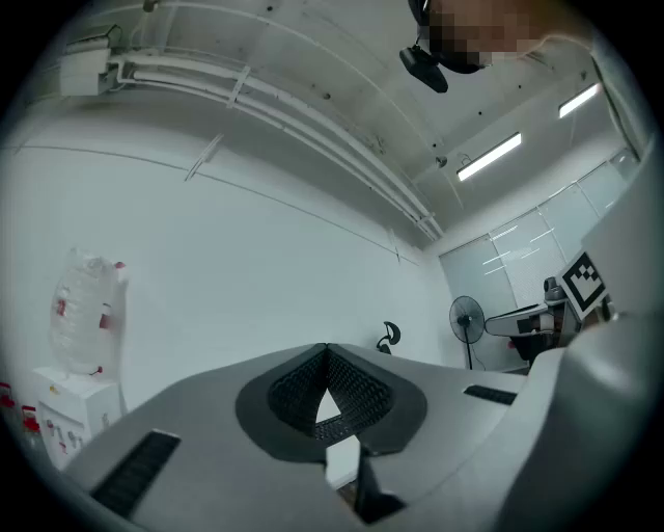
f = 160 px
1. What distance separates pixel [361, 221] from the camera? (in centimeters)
Depth: 206.5 cm.
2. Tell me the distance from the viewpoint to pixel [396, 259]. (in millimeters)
I'd estimate 2259 mm.
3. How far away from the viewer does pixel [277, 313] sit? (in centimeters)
It's roughly 89.4 cm from the lens.
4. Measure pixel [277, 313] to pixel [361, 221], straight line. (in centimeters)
Around 163.9 cm.
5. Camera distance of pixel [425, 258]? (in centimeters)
329.5 cm, roughly.
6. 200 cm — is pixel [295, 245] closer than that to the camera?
yep
